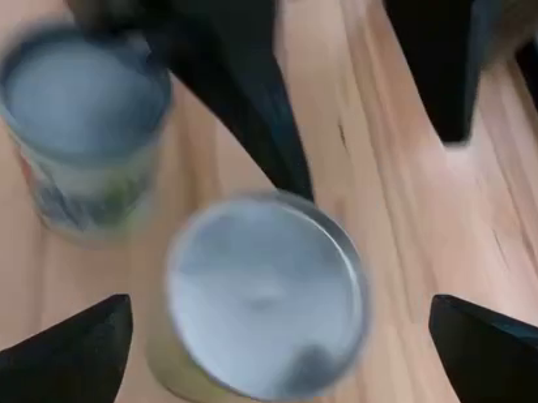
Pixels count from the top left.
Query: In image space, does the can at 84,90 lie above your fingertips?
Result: Yes.
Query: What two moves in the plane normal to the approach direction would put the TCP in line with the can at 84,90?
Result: Shift it 2.9 inches to the left and 2.0 inches up.
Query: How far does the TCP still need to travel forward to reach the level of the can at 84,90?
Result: 3.0 inches along the approach axis.
